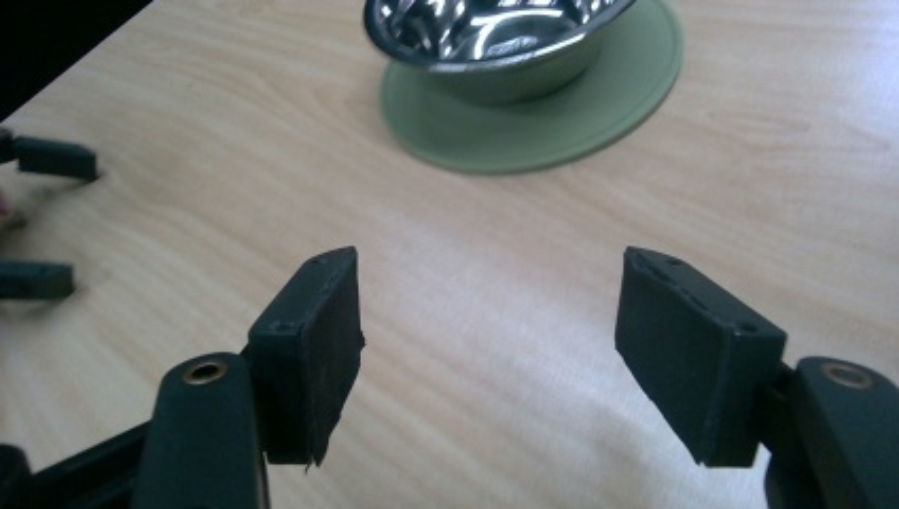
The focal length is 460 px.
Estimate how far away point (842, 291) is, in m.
0.15
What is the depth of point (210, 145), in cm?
29.4
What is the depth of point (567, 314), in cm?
17.0
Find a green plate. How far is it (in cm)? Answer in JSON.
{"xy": [522, 136], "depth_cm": 21.7}
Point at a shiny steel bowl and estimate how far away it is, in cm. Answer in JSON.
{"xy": [473, 47], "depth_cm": 25.7}
